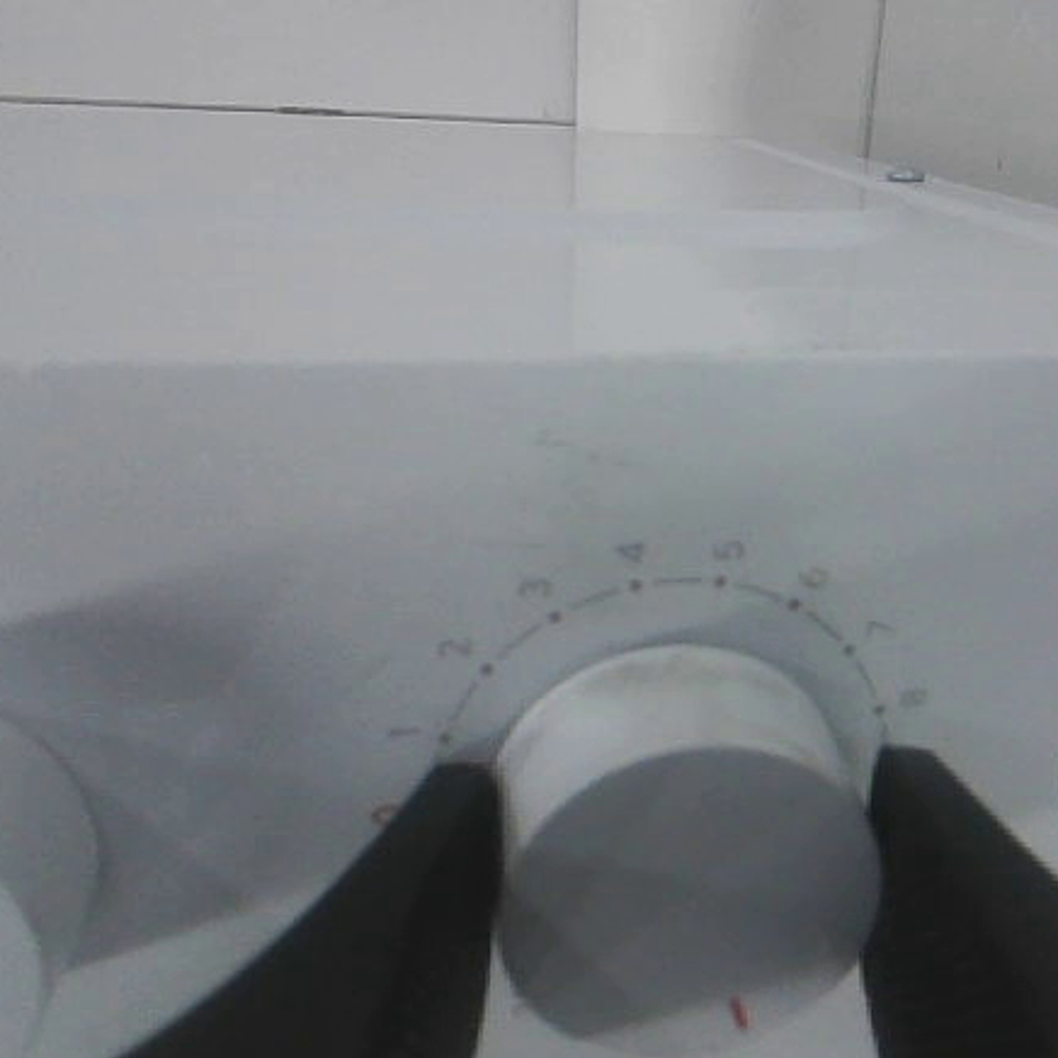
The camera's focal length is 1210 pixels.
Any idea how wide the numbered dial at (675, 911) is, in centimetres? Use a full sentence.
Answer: Edge to edge, the numbered dial at (675, 911) spans 3.2 centimetres.
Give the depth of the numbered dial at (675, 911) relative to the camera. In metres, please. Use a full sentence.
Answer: Along the camera's viewing axis, the numbered dial at (675, 911) is 0.108 metres out.
